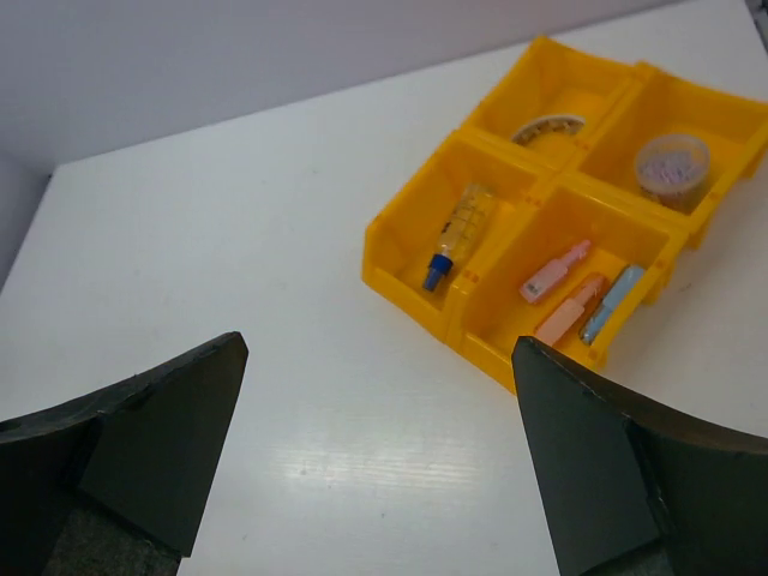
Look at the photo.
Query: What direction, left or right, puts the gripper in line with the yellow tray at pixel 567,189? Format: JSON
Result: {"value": "right"}
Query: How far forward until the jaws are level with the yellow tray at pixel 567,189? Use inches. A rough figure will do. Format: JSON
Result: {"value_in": 10}
